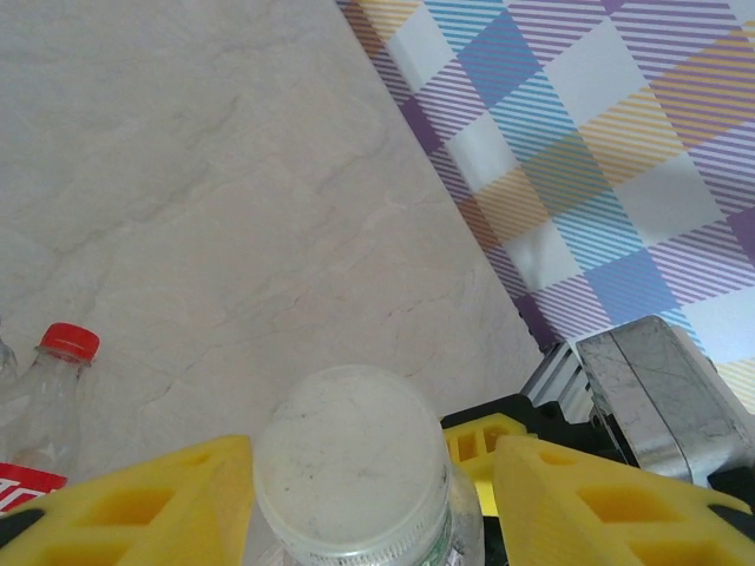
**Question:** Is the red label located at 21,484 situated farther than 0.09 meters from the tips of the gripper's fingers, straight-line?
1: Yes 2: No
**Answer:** 1

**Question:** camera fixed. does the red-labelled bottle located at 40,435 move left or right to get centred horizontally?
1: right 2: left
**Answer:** 1

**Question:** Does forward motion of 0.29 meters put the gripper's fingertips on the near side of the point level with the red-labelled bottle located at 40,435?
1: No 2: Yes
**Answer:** 1

